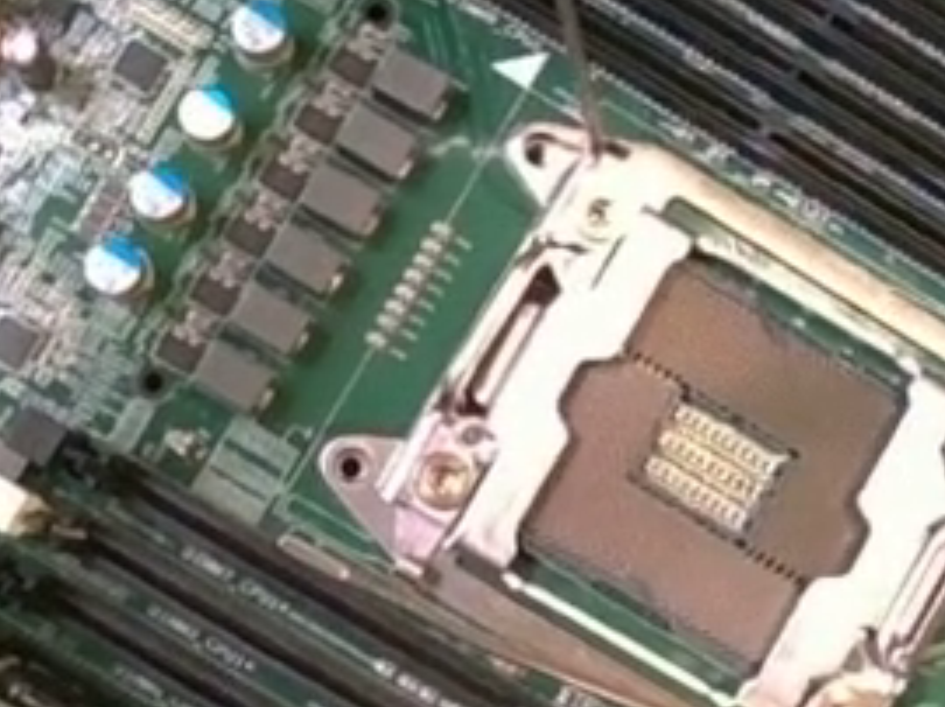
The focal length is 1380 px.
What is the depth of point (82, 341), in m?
0.210
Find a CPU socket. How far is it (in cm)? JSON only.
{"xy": [691, 467], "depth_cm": 21.3}
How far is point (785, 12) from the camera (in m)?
0.209
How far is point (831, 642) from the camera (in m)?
0.207
